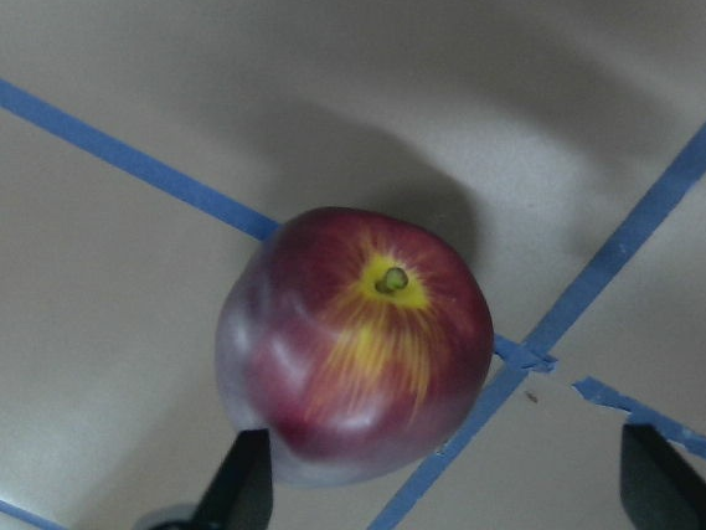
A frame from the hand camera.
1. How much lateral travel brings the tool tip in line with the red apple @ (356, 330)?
left 0.021 metres
